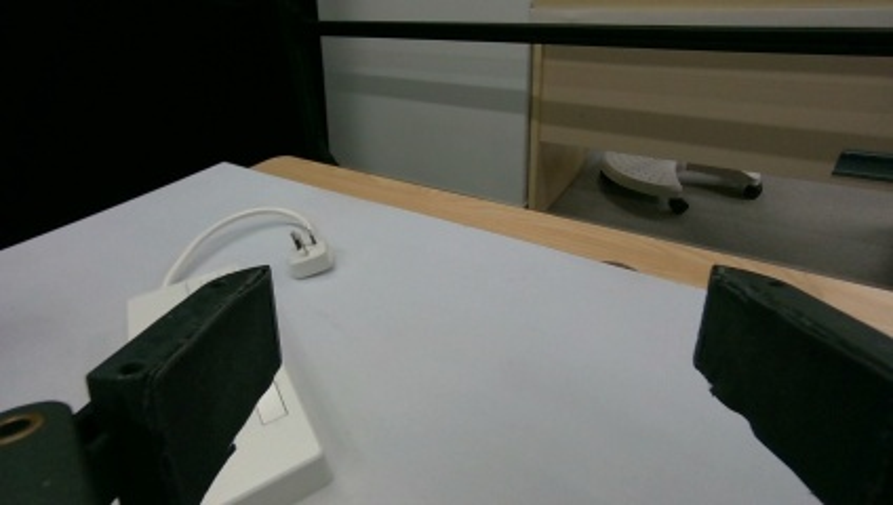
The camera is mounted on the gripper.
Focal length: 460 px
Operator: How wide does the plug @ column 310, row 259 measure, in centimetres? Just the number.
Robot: 3.7
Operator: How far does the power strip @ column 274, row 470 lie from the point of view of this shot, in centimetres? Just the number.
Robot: 22.2
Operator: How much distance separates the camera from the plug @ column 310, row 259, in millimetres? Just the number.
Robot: 394
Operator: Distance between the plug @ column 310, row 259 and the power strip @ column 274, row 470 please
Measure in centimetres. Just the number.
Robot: 20.1
